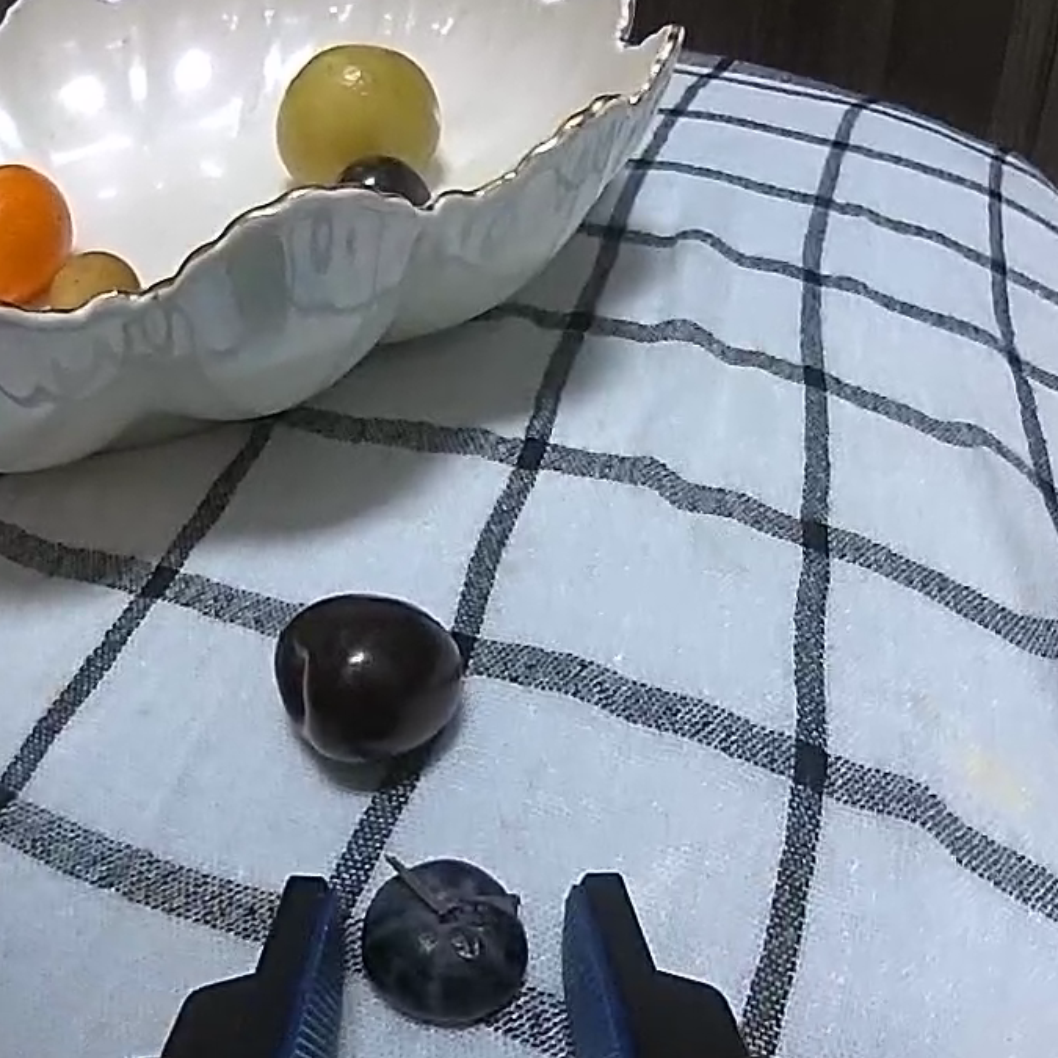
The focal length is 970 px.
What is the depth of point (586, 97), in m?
0.219
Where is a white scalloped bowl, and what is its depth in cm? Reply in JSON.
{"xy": [144, 104], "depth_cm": 30.0}
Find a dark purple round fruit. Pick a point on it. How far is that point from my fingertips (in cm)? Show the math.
Where the fingertips would meet: at (460, 909), depth: about 12.9 cm
Dark purple round fruit: at (372, 670), depth: about 13.2 cm
Forward = object depth - fingertip depth = 13.2 - 12.9 = 0.3 cm
Right of the fingertips: about -1.2 cm
Down from the fingertips: about -3.3 cm
Total distance = sqrt(forward^2 + right^2 + down^2) = sqrt(0.3^2 + (-1.2)^2 + (-3.3)^2) = 3.5 cm
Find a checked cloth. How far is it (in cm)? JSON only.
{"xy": [833, 521], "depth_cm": 17.3}
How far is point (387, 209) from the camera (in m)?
0.135
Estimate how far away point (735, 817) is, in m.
0.135
